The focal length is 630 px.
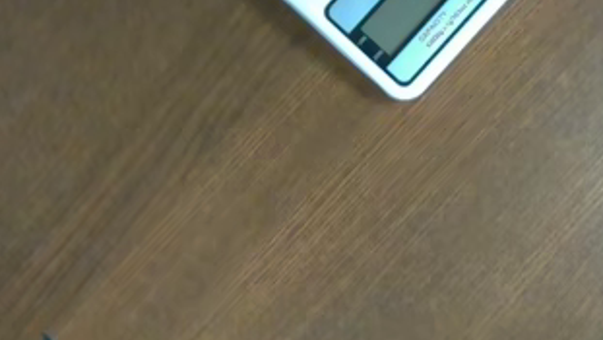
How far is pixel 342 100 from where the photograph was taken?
326mm

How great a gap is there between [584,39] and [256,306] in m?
0.216

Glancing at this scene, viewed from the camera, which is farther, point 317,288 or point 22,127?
point 22,127

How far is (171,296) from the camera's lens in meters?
0.333

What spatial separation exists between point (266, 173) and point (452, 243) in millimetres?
102

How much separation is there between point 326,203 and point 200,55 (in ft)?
0.335

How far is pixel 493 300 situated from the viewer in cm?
30.9

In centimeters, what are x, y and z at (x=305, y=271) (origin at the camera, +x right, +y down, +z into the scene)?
(0.3, 5.1, 32.4)

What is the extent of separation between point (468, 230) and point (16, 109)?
0.246 meters

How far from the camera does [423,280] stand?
12.38 inches

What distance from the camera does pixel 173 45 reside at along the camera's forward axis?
0.341 meters

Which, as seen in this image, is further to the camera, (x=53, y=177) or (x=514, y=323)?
(x=53, y=177)

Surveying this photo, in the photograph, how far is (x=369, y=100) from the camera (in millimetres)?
324

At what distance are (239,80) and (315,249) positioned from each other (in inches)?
3.78

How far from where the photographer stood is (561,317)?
30.3 cm

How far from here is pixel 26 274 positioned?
0.346 m

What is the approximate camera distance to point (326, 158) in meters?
0.325

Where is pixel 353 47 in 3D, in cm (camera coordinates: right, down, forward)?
(2.6, -6.0, 30.9)

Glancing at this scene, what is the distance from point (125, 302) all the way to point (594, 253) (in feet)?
0.791

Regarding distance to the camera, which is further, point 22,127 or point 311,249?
point 22,127

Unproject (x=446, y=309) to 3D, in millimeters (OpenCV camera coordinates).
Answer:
(74, 70, 312)
